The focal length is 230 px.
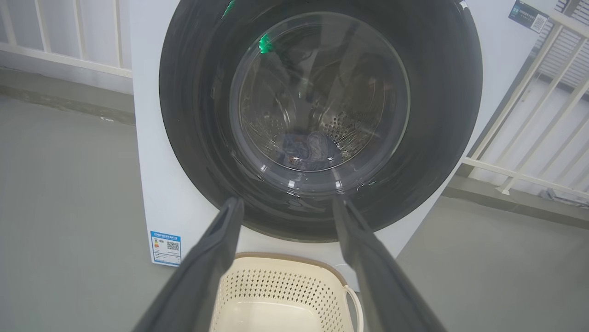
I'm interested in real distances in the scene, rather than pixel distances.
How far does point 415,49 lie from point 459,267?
2.772ft

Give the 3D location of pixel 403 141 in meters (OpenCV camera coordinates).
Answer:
(0.179, -0.031, 0.365)

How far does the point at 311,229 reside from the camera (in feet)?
1.35

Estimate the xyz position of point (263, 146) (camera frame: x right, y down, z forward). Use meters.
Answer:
(-0.055, -0.026, 0.406)

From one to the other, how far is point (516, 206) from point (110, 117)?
2.15 metres

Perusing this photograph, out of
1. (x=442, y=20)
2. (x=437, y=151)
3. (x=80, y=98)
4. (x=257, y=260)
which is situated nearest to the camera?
(x=442, y=20)

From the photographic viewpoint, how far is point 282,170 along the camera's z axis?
42.5cm

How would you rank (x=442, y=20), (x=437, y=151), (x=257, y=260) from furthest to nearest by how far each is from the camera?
(x=257, y=260) > (x=437, y=151) > (x=442, y=20)

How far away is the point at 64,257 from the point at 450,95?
84.5 centimetres

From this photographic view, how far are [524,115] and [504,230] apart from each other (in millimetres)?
617

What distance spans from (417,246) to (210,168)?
32.37 inches

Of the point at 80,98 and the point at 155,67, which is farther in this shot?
the point at 80,98

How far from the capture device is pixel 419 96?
329 mm

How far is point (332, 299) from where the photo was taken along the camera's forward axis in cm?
49.4

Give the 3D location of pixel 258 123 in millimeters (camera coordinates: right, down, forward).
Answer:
(-61, -64, 389)

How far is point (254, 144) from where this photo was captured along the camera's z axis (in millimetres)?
402

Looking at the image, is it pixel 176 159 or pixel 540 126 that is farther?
pixel 540 126

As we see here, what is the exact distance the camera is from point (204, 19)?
26.6 cm

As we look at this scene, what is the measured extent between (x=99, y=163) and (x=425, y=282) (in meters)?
1.17

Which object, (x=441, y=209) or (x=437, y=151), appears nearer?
(x=437, y=151)

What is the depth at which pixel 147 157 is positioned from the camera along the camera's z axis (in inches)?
15.48

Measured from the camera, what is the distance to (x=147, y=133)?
0.37 metres

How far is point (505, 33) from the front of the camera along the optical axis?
308mm
